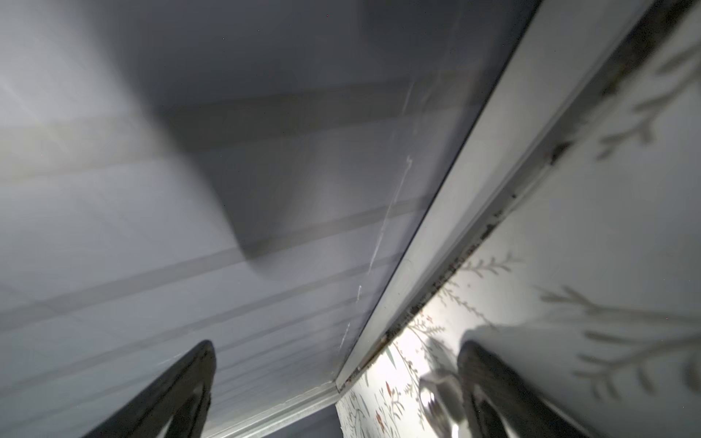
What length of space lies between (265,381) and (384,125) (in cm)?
39.3

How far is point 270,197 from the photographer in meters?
0.09

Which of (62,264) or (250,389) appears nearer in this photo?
(62,264)

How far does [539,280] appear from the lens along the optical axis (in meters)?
0.06

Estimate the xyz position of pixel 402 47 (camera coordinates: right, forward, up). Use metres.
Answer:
(0.016, 0.062, 0.039)

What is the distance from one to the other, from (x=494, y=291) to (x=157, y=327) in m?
0.15

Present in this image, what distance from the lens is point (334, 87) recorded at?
0.06m

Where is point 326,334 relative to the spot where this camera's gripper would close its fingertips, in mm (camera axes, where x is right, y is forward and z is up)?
(-12, 175, -73)

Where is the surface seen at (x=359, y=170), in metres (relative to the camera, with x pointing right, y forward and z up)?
(0.007, 0.091, 0.015)

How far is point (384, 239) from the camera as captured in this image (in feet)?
0.47

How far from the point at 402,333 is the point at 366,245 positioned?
5.6cm

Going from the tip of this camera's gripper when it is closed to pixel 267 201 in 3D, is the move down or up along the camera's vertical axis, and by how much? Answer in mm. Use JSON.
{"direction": "up", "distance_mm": 54}

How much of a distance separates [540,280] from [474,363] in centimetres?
4.3

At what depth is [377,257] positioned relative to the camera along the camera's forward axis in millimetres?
160

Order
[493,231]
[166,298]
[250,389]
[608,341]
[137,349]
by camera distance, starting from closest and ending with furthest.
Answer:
[608,341], [493,231], [166,298], [137,349], [250,389]

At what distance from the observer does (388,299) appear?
20.2 cm

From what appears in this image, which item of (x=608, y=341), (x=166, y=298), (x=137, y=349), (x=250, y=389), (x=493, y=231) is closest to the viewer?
(x=608, y=341)

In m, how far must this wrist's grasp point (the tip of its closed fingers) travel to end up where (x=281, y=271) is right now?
0.05

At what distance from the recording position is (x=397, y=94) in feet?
0.24

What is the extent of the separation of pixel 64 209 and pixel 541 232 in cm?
11.7

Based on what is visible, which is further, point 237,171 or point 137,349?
point 137,349

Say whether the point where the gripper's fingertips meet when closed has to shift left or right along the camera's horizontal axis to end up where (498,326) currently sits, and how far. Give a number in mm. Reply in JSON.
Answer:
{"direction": "right", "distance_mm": 51}

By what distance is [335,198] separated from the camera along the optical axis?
3.85 inches

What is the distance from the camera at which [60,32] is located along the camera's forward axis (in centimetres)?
4.0

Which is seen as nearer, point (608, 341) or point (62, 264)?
point (608, 341)

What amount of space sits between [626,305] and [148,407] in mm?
107

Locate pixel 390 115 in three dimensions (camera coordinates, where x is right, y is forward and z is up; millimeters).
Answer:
(16, 77, 29)
